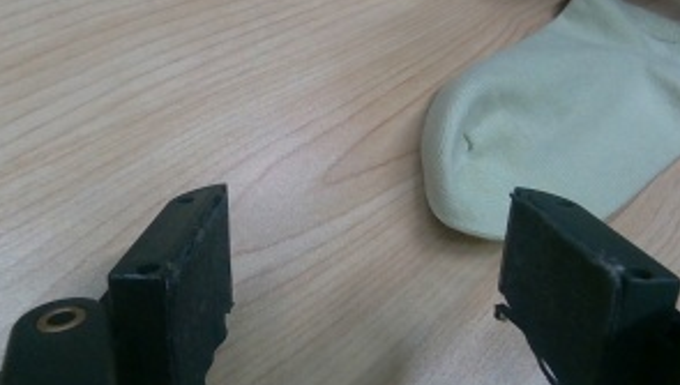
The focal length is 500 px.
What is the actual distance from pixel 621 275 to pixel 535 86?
0.12 meters

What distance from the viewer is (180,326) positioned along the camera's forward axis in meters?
0.07

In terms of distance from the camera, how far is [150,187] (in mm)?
122

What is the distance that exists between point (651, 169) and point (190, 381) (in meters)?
0.18

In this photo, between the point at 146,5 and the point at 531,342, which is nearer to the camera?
the point at 531,342

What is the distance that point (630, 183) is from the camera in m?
0.17

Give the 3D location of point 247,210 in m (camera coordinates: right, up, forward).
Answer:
(-0.023, -0.005, 0.126)

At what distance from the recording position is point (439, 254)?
0.14 metres

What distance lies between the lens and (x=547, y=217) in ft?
0.28

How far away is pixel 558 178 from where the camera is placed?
0.533 ft

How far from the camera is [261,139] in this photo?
141mm

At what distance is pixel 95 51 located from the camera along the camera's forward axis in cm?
14.1

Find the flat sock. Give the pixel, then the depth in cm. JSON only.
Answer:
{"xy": [572, 104], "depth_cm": 18.4}

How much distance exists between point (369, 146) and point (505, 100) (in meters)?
0.05

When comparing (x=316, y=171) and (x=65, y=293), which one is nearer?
(x=65, y=293)

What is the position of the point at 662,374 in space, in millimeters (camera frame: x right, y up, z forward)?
(44, -25, 69)

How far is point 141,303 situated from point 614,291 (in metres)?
0.06

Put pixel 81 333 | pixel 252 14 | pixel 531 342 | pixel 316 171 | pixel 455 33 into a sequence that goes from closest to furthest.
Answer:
pixel 81 333
pixel 531 342
pixel 316 171
pixel 252 14
pixel 455 33
